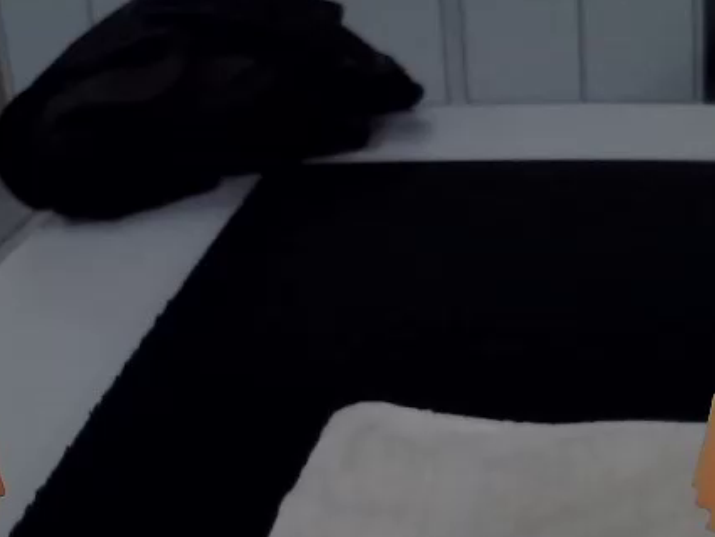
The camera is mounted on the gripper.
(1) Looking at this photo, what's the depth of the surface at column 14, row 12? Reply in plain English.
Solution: Roughly 366 cm.
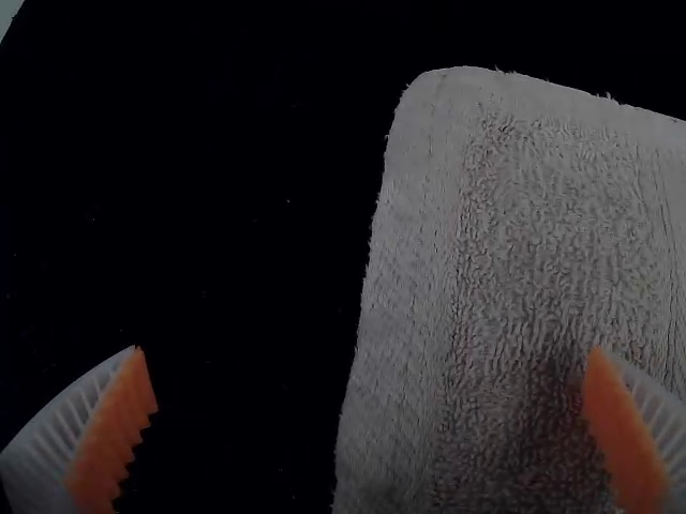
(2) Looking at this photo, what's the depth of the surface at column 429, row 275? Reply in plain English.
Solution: Roughly 12 cm.
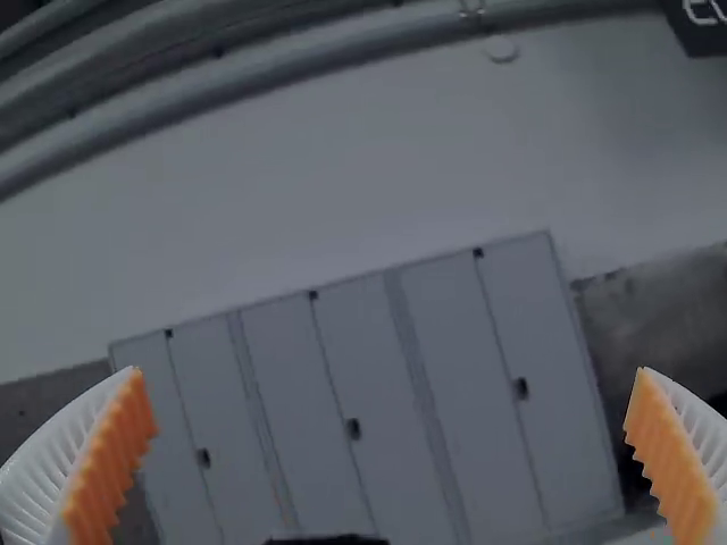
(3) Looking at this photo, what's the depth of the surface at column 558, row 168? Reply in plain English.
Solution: Roughly 398 cm.
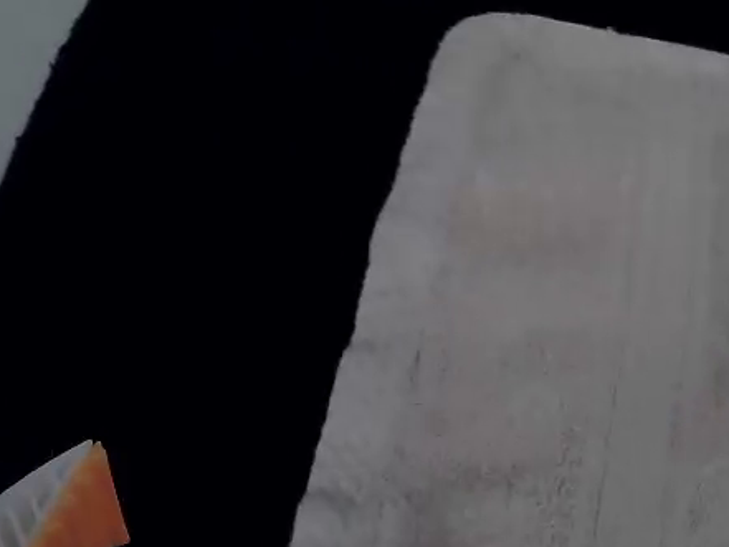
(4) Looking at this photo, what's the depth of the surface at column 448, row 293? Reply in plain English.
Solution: Roughly 23 cm.
